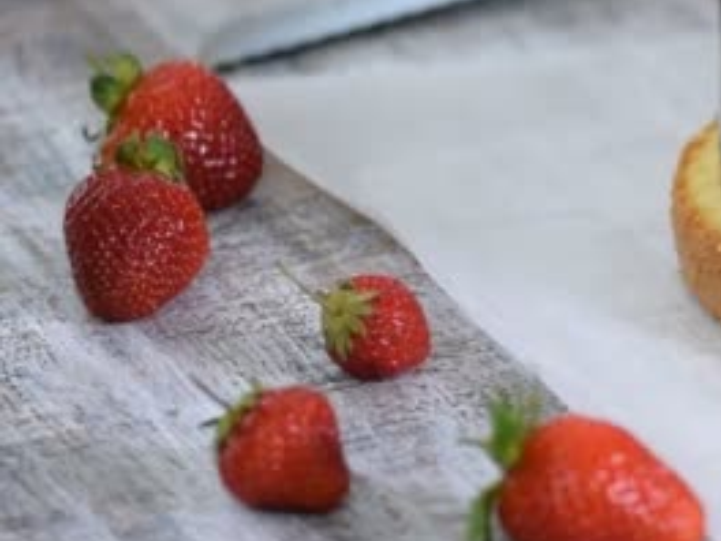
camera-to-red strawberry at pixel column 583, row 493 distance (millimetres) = 919
